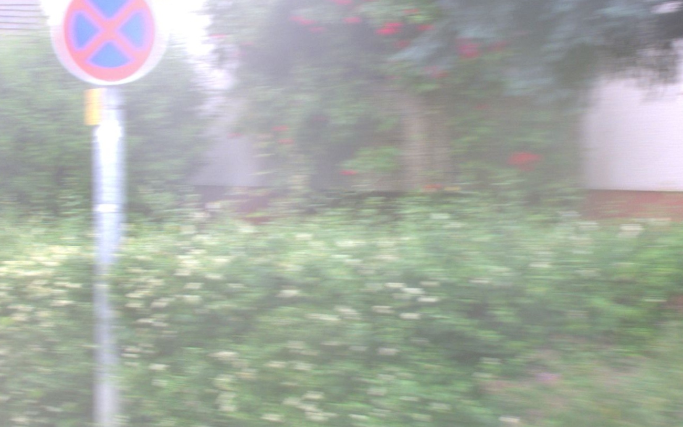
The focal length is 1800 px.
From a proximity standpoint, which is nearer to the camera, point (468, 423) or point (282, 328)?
point (468, 423)

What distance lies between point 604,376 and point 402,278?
46.6 inches

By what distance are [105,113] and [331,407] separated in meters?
10.5

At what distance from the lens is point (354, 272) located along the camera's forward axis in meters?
8.41

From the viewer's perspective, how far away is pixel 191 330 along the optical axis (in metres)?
9.64

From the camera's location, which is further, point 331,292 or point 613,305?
point 331,292

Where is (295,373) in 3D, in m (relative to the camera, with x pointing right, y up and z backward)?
(-0.22, -0.77, -8.71)

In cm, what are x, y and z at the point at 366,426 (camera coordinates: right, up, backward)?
(12, -99, -838)

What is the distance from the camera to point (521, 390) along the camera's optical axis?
753 cm

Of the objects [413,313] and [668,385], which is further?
[413,313]

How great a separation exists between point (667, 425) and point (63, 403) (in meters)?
5.01

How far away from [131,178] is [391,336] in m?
11.0

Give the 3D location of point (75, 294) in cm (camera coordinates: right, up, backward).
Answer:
(-153, -46, -1032)

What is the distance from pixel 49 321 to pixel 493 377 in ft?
12.3

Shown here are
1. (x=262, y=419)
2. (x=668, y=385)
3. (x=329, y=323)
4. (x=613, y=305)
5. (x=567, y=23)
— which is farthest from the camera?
(x=567, y=23)

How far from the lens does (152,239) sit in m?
19.5

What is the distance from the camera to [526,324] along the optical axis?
7560mm

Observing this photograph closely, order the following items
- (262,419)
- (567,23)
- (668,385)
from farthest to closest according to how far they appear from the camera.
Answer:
1. (567,23)
2. (262,419)
3. (668,385)

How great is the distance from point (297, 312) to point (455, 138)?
29.1 ft

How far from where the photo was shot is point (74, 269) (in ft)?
34.4

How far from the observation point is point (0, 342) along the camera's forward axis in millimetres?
11541

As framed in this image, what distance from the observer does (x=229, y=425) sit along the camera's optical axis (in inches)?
374

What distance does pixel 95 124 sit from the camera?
18.7 meters
